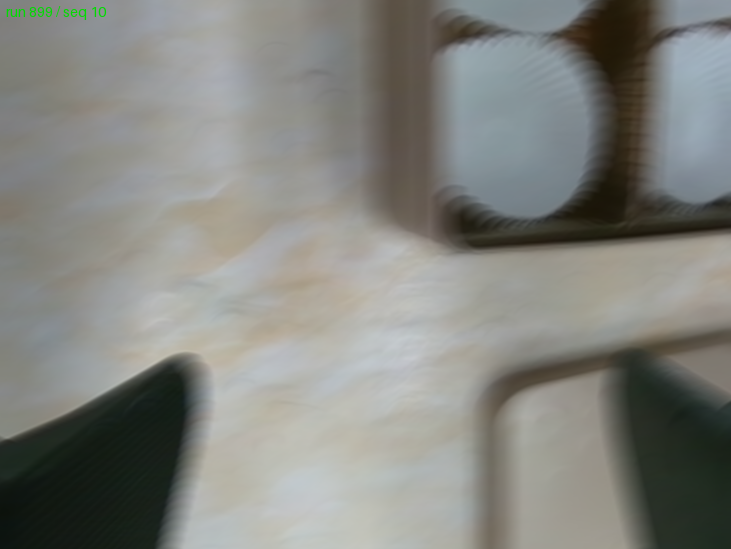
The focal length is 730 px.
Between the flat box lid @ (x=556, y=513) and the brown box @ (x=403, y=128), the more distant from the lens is the flat box lid.
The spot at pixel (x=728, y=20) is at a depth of 0.328 m.
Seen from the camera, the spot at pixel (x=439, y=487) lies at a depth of 0.348 m.
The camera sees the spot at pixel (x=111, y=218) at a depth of 0.274 m.
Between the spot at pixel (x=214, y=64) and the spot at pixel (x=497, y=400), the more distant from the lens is the spot at pixel (x=497, y=400).
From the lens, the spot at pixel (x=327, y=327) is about 0.311 m away.
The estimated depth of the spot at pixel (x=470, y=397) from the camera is 0.343 m.
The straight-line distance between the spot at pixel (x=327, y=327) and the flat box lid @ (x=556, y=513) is 0.167 m.
